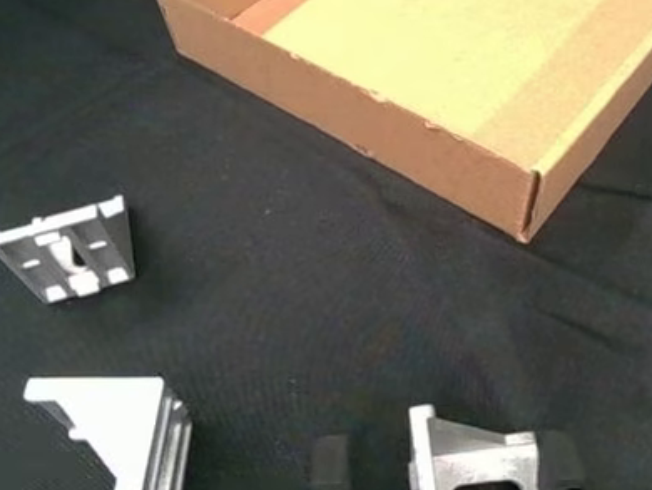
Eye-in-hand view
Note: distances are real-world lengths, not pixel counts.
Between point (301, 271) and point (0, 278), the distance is 4.6 inches.
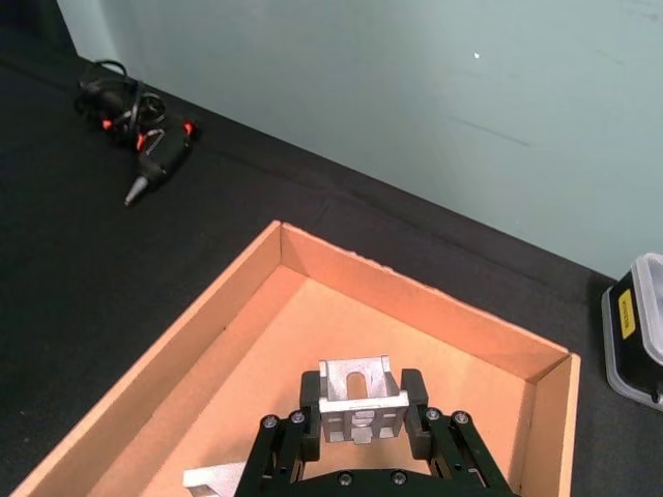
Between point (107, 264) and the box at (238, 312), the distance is 4.0 inches.
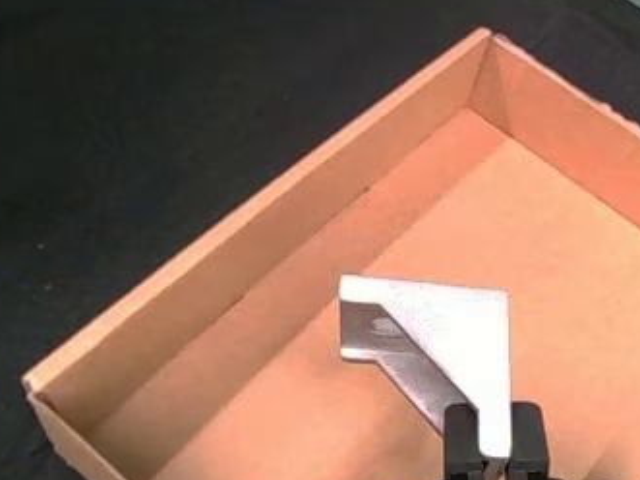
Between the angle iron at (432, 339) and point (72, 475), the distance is 4.5 inches.
